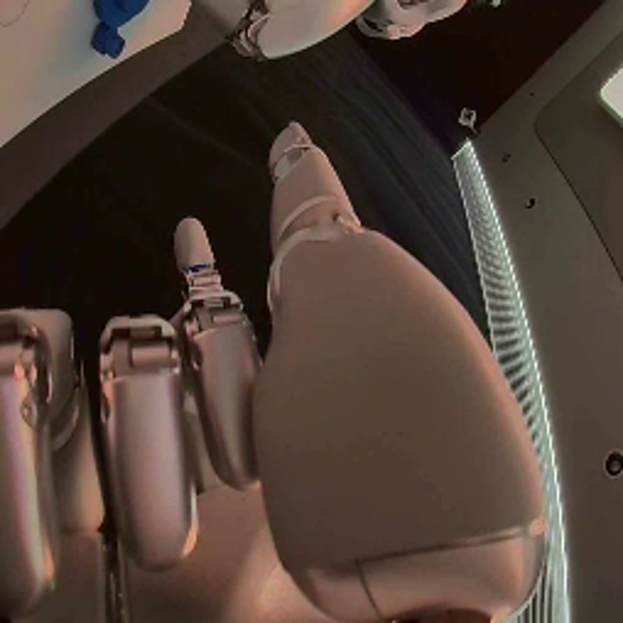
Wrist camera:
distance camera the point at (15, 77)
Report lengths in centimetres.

12.7 centimetres

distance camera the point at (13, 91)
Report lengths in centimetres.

13.2 centimetres

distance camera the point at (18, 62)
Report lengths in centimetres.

12.3 centimetres

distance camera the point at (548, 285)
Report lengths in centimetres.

181.5 centimetres

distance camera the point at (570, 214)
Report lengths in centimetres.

175.7 centimetres

